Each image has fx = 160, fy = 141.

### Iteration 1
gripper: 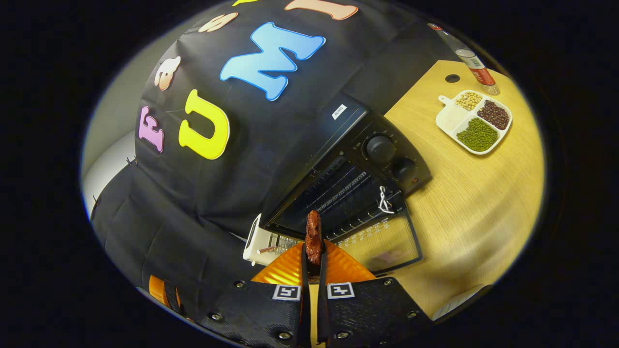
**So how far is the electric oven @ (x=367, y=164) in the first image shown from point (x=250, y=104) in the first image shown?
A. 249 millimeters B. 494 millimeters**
B

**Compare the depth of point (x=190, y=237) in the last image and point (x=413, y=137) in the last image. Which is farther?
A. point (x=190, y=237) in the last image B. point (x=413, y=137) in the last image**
A


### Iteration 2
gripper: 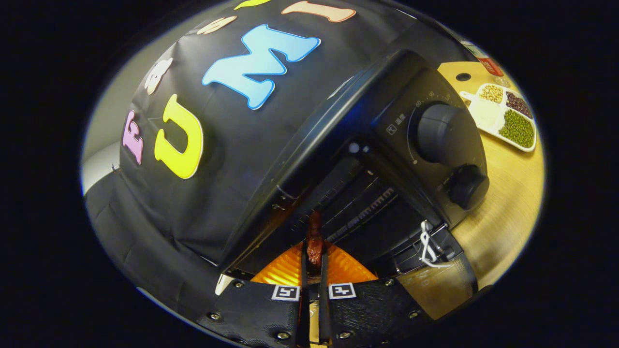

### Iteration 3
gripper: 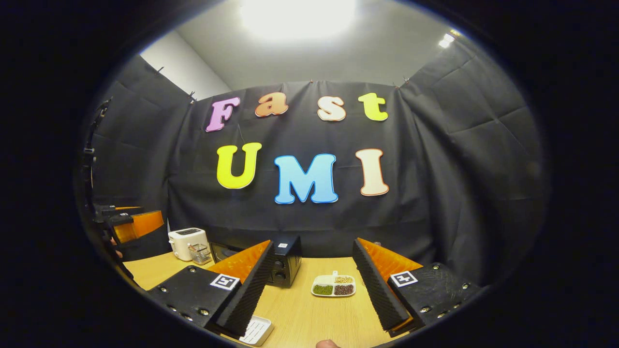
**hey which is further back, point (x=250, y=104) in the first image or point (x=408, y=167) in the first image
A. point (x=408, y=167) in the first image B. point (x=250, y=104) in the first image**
B

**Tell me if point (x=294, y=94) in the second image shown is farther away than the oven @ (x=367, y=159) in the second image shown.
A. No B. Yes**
B

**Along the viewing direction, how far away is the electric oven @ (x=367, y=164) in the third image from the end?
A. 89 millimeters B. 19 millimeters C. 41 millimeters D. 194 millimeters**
D

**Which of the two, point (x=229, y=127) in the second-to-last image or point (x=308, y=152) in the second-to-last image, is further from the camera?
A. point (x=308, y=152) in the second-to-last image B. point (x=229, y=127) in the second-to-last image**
B

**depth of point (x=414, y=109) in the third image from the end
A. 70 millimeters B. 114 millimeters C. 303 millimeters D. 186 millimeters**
C

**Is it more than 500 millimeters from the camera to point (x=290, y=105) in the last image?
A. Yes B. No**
A

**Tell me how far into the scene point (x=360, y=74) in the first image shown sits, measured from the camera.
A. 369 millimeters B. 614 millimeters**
A

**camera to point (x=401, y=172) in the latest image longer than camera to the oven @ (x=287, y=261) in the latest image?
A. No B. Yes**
B

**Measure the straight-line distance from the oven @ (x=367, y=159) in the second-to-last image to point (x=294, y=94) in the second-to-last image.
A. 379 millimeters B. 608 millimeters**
A

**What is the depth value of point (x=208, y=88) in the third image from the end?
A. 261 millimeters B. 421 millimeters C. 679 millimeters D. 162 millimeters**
B

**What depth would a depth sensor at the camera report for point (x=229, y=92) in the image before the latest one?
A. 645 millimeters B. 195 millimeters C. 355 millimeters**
C

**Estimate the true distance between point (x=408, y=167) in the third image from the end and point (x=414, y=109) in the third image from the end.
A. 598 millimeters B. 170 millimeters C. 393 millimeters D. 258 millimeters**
D

